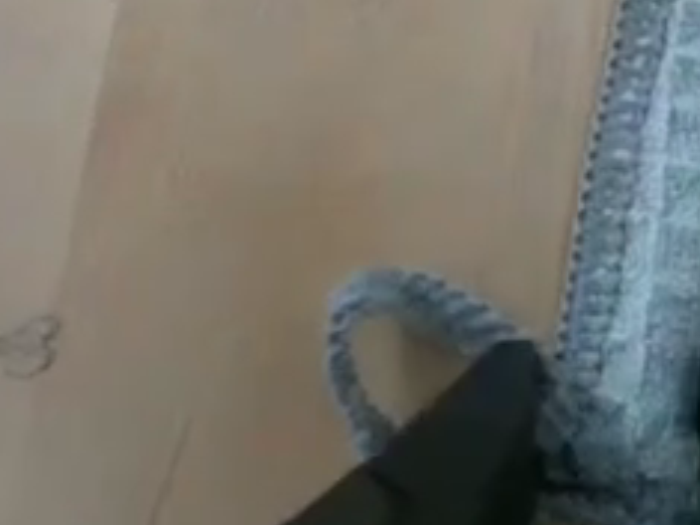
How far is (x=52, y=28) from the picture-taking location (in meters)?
0.110

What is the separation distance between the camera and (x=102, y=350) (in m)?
0.106

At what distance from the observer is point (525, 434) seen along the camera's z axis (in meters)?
0.085

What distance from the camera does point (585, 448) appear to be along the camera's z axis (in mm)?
95

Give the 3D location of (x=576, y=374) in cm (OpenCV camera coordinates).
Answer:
(2.3, 1.1, 9.6)

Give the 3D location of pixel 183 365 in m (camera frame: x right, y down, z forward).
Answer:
(-0.017, 0.011, 0.105)

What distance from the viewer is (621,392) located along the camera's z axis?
95 millimetres

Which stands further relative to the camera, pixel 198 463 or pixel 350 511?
pixel 198 463

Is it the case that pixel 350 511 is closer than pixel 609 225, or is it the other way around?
pixel 350 511

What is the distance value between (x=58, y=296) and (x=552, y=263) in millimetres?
51

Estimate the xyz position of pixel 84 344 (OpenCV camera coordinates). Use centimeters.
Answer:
(-2.7, 0.8, 10.6)

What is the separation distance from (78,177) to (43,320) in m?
0.015

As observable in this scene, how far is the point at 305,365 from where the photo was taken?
104 mm

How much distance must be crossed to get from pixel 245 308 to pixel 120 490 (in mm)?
22

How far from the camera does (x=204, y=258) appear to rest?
4.17 inches

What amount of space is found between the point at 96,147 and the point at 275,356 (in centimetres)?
2.9

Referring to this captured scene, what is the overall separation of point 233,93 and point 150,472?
1.59 inches

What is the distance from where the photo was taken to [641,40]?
10.1 cm

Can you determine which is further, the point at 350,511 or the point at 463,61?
the point at 463,61

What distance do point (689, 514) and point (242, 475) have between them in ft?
0.151

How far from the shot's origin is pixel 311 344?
104mm
